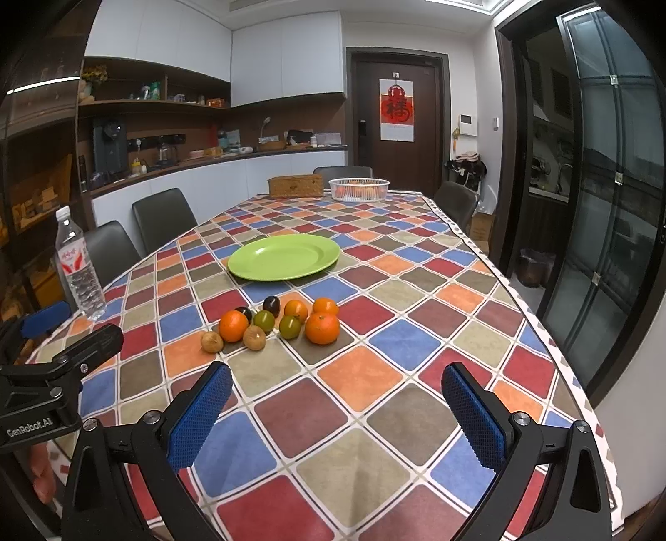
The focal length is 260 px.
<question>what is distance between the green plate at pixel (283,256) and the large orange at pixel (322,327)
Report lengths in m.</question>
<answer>0.275 meters</answer>
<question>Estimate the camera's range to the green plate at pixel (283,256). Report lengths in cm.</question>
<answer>52.3 centimeters</answer>
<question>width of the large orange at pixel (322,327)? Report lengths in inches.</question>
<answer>1.6 inches</answer>
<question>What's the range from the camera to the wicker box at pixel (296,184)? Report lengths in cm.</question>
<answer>111.6 centimeters</answer>
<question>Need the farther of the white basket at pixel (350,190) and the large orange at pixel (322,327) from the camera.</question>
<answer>the white basket</answer>
